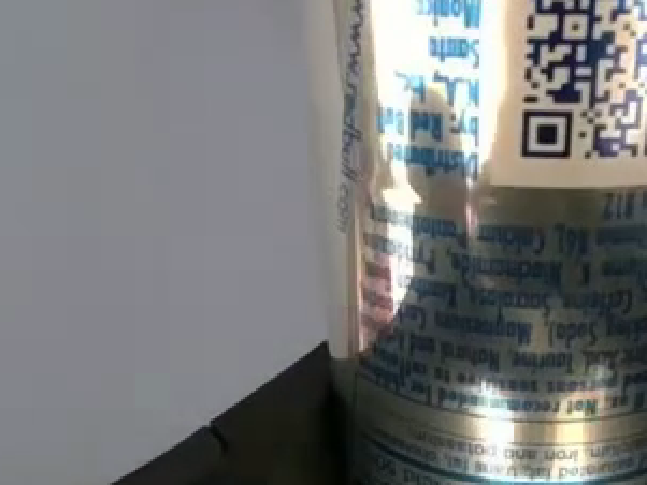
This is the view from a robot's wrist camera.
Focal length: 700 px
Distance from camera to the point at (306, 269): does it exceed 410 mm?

No

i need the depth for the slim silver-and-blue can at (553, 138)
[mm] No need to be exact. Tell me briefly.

Maybe 60 mm.

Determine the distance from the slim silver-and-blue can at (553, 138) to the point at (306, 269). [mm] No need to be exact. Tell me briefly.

166 mm

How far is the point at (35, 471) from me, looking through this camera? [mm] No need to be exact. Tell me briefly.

The depth is 243 mm.

